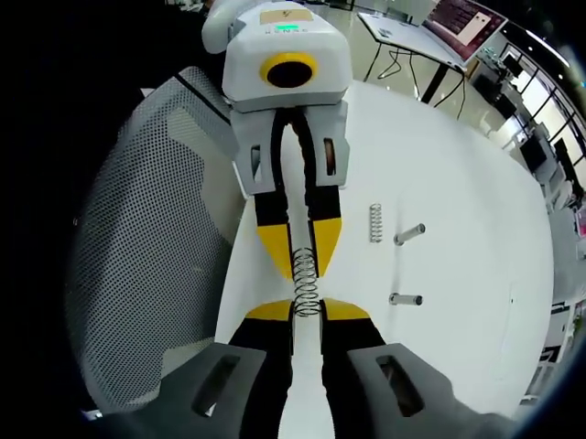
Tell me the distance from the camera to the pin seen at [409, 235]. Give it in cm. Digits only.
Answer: 21.2
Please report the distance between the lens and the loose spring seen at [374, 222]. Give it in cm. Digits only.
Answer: 25.1
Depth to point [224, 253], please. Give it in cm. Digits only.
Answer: 26.7
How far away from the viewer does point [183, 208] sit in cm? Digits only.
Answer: 19.5
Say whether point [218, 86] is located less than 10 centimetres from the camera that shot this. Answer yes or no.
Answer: no
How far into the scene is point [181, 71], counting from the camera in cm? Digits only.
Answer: 13.4
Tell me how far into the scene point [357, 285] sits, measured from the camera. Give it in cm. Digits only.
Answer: 22.3
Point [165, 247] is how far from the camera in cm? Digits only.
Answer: 17.3
